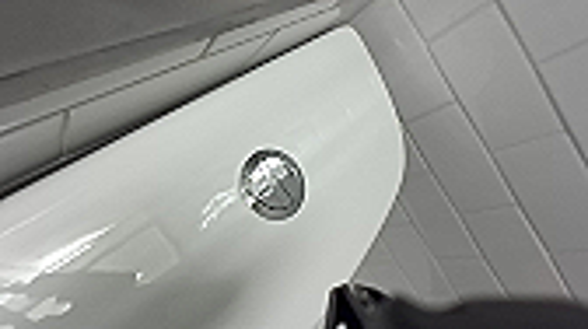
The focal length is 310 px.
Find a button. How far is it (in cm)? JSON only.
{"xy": [271, 183], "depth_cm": 24.9}
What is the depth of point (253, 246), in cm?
22.6
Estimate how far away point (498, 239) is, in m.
0.432
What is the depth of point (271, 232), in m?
0.237
